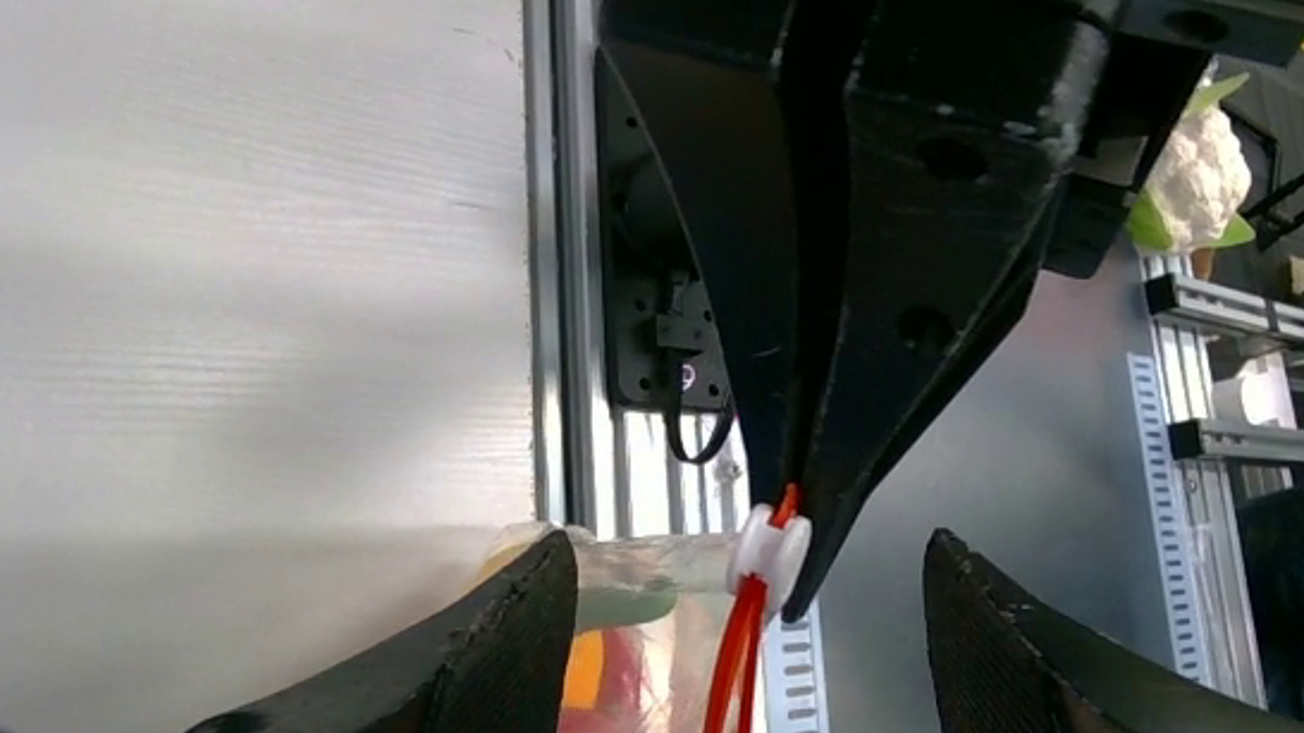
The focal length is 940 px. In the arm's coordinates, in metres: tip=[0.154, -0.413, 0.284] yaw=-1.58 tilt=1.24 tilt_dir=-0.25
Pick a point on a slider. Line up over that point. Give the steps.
Slider: at (772, 547)
Spot straight below the gripper: (358, 646)
Error right in the image ≈ 0.008 m
Error up in the image ≈ 0.001 m
Image right, in the arm's axes = (cos(yaw), sin(yaw)) = (cos(-1.58), sin(-1.58)) = (-0.009, -1.000)
Image up, in the arm's axes = (-sin(yaw), cos(yaw)) = (1.000, -0.009)
Move = error right * image right + error up * image up = 0.008 * (-0.009, -1.000) + 0.001 * (1.000, -0.009) = (0.001, -0.008) m
Goal = tip + move = (0.154, -0.413) + (0.001, -0.008) = (0.155, -0.421) m
Distance to move = sqrt(0.001^2 + (-0.008)^2) = 0.008 m
Lined up already (within 0.02 m)? 0.008 < 0.02, so yes
